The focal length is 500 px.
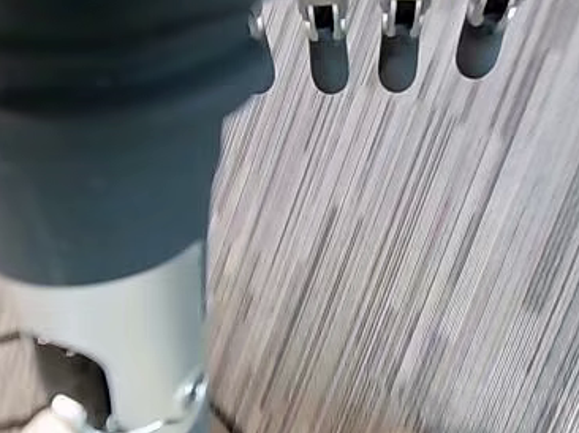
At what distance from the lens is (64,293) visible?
0.065m

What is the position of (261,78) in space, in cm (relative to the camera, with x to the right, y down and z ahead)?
(-0.4, -2.0, 7.1)

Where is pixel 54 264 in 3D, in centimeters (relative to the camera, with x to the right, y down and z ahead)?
(-2.9, 0.6, 6.2)

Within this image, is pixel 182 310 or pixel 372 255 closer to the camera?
pixel 182 310

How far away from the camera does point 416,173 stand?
79.8 centimetres

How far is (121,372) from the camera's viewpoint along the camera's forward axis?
74 mm

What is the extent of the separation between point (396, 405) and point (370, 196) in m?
0.331

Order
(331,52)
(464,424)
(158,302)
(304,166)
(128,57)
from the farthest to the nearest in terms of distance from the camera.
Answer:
(304,166), (464,424), (331,52), (158,302), (128,57)

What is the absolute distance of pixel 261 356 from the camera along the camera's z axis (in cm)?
98.9

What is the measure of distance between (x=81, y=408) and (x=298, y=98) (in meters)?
0.977

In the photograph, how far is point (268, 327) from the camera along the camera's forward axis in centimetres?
98.6

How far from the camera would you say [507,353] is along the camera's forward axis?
66.5 cm

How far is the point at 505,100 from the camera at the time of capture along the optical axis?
0.711m

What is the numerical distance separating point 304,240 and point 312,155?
0.168 m

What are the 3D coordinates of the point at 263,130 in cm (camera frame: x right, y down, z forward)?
(-5.6, -19.0, 108.1)

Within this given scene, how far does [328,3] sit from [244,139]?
3.279 feet

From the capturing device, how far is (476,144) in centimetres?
73.4

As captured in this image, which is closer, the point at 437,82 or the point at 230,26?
the point at 230,26

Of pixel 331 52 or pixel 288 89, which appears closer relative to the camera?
pixel 331 52

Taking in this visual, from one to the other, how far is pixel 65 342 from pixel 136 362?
0.42 inches

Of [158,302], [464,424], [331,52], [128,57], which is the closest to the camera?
[128,57]

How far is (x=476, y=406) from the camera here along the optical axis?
68.4 centimetres
